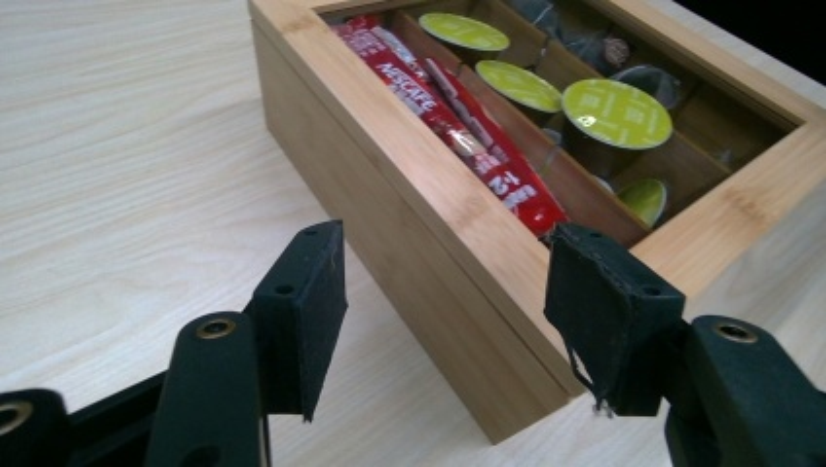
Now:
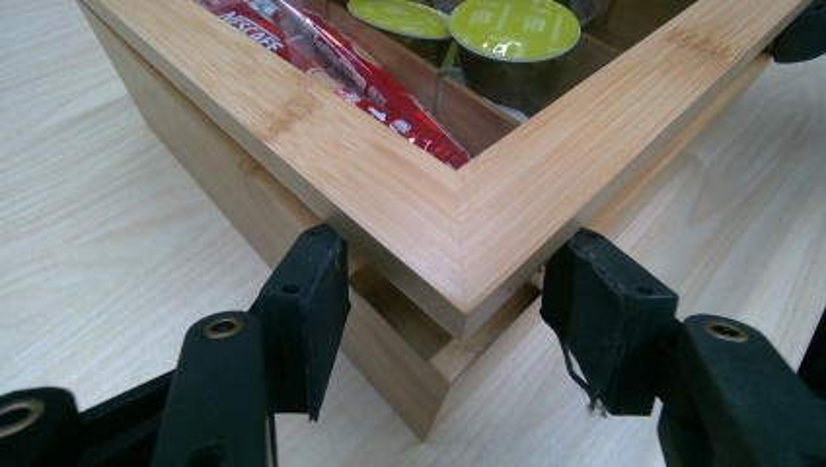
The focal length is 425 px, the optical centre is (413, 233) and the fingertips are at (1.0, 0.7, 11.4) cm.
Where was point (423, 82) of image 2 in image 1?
[536, 147]
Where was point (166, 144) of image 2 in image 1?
[284, 150]
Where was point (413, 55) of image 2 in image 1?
[529, 121]
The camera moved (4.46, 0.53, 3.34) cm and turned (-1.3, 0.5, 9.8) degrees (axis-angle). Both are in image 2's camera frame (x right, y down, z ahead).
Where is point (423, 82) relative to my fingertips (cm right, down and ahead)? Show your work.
Same point in image 1: (536, 147)
Lens distortion: small
Corrected for the turn = (536, 147) rotated by (1.3, -0.5, -9.8) degrees = (515, 118)
Disparity in x = 515 - 423 = 92 px
Pixels from centre = 515 - 413 = 102 px
Depth = (focal length * move right - pixels from centre * move ahead) / disparity = (425 * 4.46 - 102 * 3.34) / 92 = (1895.5 - 340.68) / 92 = 1554.82 / 92 = 16.9 cm
Right of the camera = (x - centre x) * depth / focal length = (423 - 413) * 16.9 / 425 = 0.4 cm
Down from the camera = (y - centre y) * depth / focal length = (82 - 233) * 16.9 / 425 = -6.0 cm
From the fingertips = (right, down, depth) - fingertips = (0.4, -6.0, 16.9) - (1.0, 0.7, 11.4) = (-0.6, -6.7, 5.5) cm
Between the fingers? no
